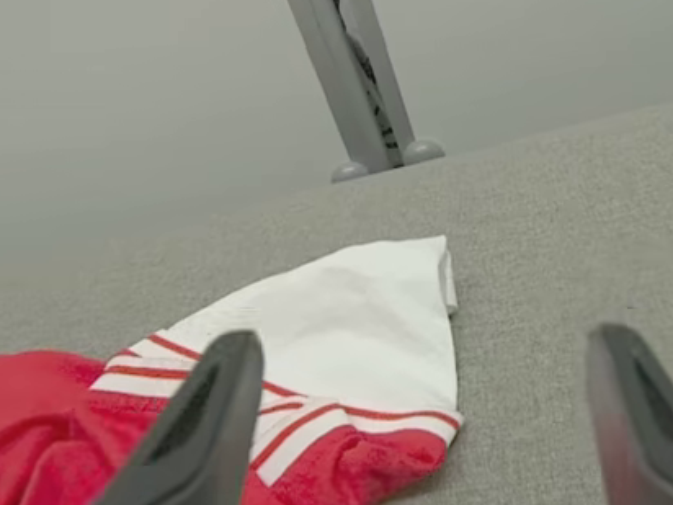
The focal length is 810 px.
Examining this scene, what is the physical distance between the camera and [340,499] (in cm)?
24.9

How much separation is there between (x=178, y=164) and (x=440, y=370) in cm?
55.7

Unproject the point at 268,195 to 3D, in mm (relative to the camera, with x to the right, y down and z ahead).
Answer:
(-66, -55, 808)

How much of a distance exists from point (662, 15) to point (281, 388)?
0.548 metres

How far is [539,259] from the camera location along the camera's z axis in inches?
13.37

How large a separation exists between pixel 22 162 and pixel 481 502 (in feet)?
2.234

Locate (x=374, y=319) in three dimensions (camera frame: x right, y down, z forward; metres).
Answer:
(0.014, 0.026, 0.305)

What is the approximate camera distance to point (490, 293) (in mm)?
330

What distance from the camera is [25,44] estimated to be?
0.742m

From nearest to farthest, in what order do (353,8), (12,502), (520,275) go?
(12,502), (520,275), (353,8)

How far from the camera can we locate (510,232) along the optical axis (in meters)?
0.363

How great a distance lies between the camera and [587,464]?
0.243 meters

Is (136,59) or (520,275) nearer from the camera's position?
(520,275)

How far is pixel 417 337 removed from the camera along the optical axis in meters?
0.298

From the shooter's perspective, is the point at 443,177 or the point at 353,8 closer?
the point at 443,177

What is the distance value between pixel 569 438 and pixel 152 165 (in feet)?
2.032

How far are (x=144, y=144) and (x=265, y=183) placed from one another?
0.118m

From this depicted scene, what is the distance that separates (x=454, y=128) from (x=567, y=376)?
51.7 cm

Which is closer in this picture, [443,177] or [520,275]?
[520,275]

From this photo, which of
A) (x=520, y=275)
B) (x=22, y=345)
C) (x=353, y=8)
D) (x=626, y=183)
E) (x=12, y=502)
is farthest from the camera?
(x=353, y=8)

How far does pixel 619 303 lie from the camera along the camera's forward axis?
11.75 inches

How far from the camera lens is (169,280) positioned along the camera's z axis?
43.5 cm

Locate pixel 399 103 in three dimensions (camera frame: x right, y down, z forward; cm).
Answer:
(5.9, -13.9, 75.8)
